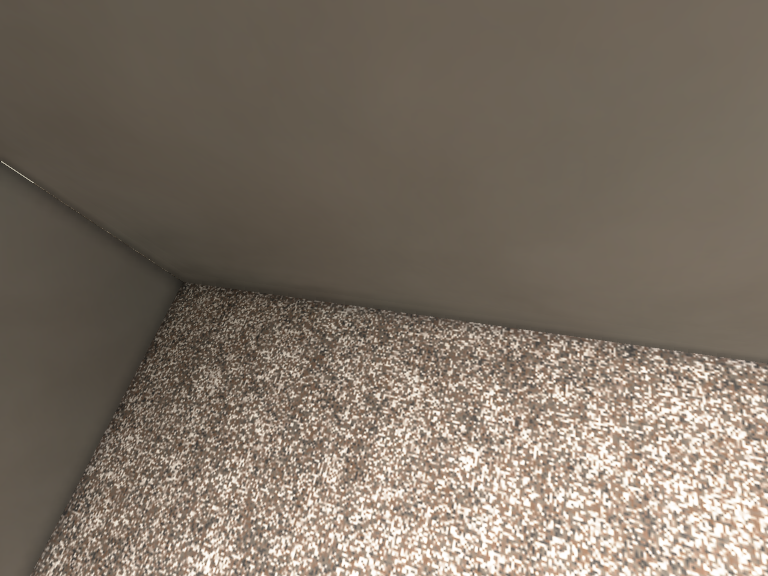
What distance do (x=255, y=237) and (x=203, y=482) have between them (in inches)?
22.44

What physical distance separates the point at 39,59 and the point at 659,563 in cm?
113.3

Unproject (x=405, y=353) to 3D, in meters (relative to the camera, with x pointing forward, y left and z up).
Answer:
(0.855, -0.050, -0.153)

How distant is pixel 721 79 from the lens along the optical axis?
0.283 m

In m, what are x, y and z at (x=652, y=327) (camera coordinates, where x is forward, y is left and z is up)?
(0.665, -0.488, -0.072)

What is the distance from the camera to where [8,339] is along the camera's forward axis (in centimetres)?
73.5

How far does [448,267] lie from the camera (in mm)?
647

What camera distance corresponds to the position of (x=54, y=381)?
32.31 inches

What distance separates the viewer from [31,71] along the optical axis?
1.500 feet

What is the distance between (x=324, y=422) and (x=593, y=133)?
736mm

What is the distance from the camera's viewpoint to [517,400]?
0.754 m

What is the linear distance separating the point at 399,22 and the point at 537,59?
0.118 meters

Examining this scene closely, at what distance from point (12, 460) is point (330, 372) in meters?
0.676

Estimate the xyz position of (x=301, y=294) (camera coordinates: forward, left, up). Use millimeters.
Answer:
(962, 217, -17)

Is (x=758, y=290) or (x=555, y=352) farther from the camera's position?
(x=555, y=352)

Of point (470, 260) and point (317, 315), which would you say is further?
point (317, 315)

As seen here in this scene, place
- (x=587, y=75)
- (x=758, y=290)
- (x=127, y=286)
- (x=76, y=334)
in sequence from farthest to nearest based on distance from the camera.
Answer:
(x=127, y=286) → (x=76, y=334) → (x=758, y=290) → (x=587, y=75)

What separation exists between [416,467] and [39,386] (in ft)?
2.723

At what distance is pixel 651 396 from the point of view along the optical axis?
703 millimetres

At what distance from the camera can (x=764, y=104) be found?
0.957ft

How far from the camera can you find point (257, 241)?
73.9 cm

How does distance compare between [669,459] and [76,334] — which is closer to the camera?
[669,459]

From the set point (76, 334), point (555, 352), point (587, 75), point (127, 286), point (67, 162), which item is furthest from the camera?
point (127, 286)
